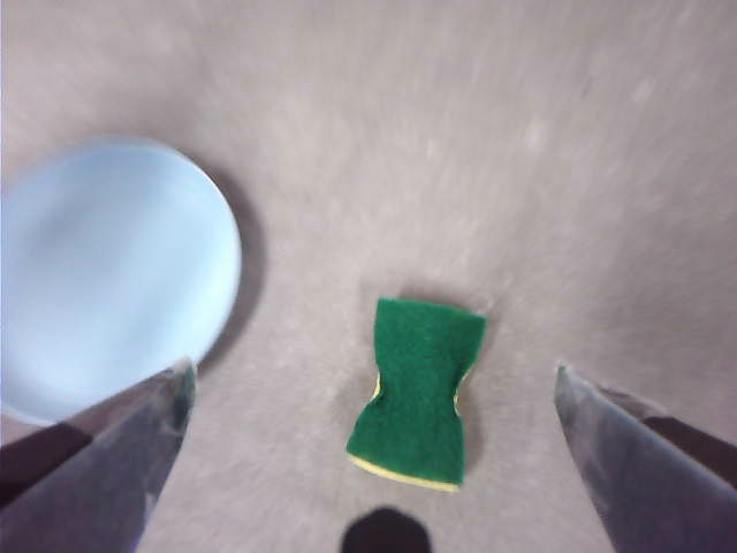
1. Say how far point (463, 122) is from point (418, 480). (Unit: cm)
25.5 cm
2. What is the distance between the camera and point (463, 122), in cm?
39.1 cm
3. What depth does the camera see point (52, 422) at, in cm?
31.9 cm
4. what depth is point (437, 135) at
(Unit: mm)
389 mm
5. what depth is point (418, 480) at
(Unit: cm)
27.9 cm
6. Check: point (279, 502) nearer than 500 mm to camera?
yep
